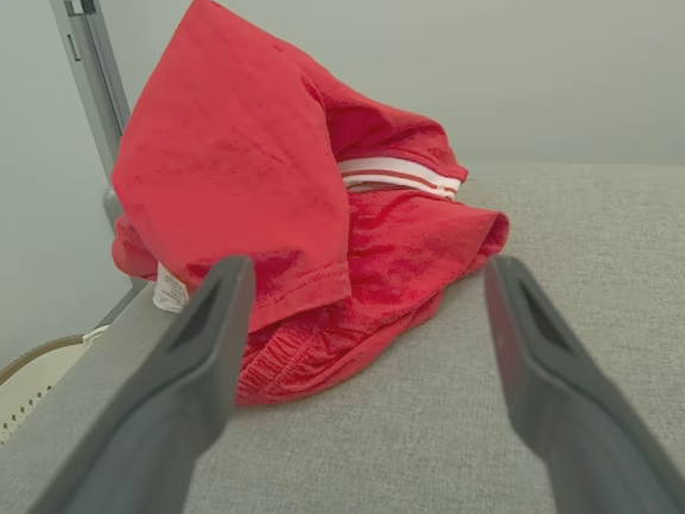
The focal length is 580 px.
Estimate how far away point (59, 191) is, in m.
0.755
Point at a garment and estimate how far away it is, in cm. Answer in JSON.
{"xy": [271, 190], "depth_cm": 30.5}
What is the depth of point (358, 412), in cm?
28.3
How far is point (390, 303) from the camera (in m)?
0.316
